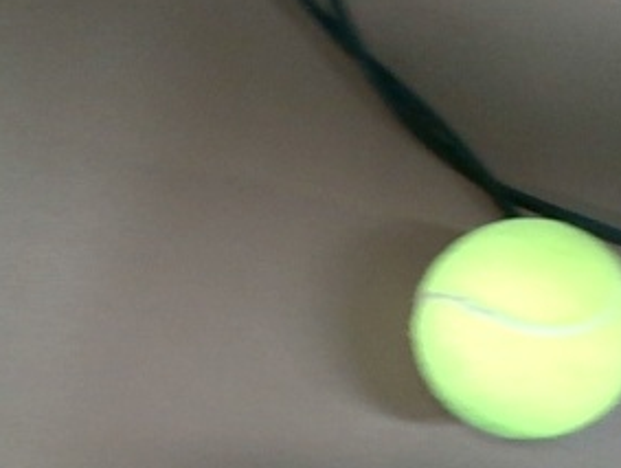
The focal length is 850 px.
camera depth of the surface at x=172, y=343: 266 millimetres
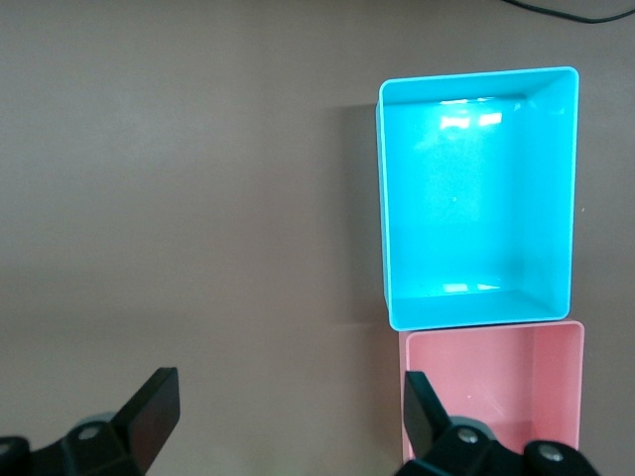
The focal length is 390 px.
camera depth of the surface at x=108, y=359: 623 millimetres
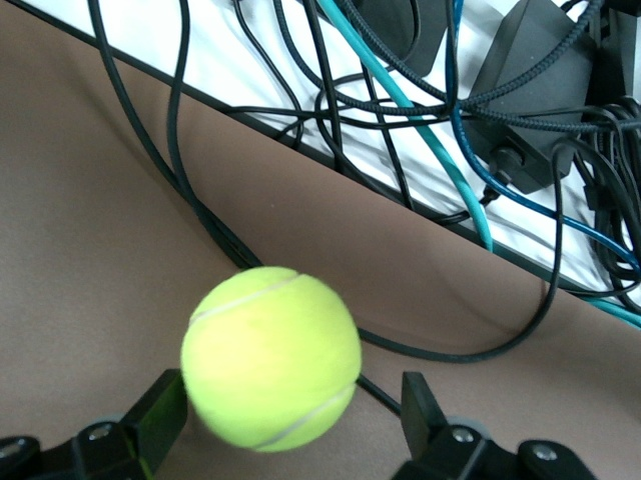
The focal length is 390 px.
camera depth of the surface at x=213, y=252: 188 millimetres
